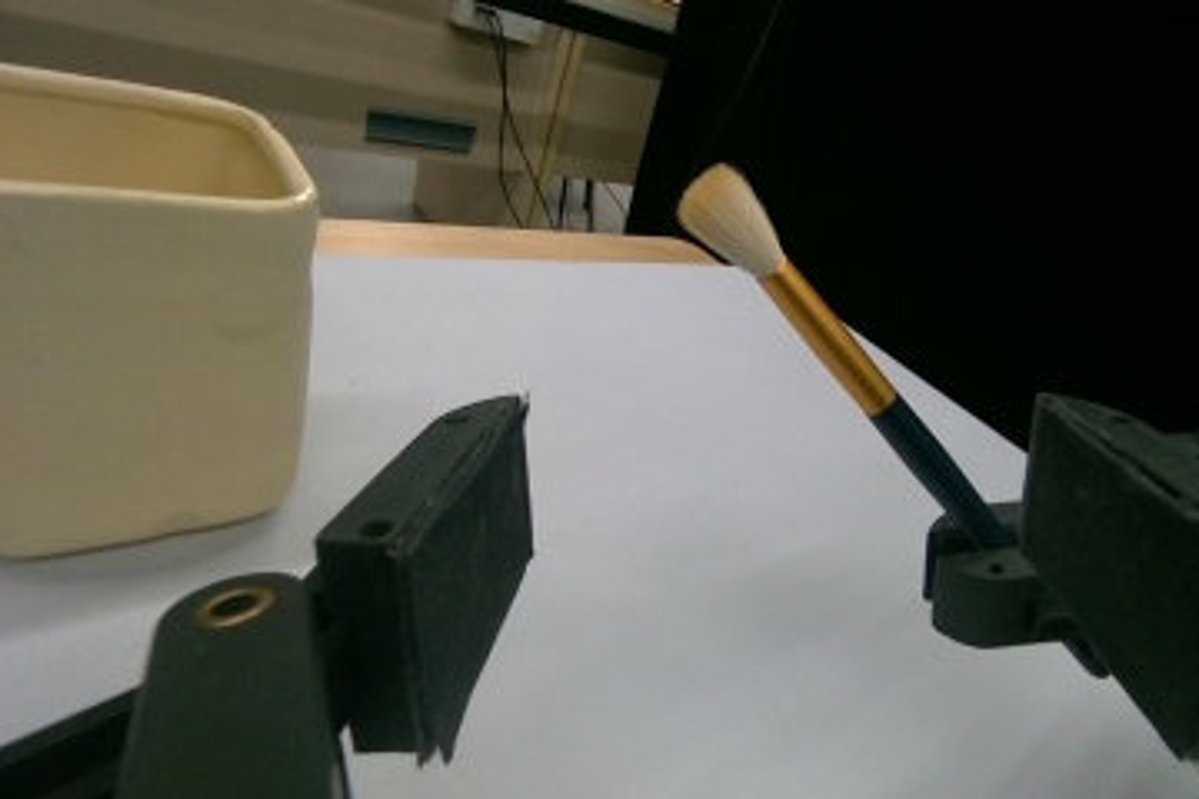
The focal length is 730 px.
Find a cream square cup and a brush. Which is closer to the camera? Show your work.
Cream square cup: pixel (181, 444), depth ≈ 19.5 cm
Brush: pixel (724, 221), depth ≈ 11.5 cm
Compare the depths: 11.5 < 19.5
Closer to the camera: brush
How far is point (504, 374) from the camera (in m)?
0.349
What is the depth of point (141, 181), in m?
0.216
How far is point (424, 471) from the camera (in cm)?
7.8
